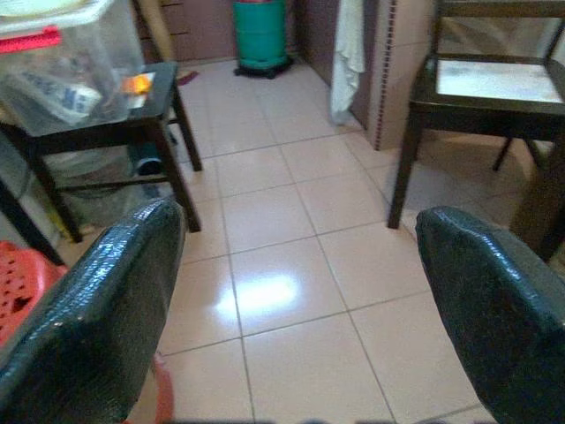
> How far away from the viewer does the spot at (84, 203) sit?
103.0 centimetres
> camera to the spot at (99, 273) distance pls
6.3 centimetres
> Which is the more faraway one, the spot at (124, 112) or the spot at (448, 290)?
the spot at (124, 112)
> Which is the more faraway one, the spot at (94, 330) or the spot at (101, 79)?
the spot at (101, 79)
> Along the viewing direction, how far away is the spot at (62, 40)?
67.9 centimetres
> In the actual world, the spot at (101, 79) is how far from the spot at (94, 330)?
85.2 centimetres
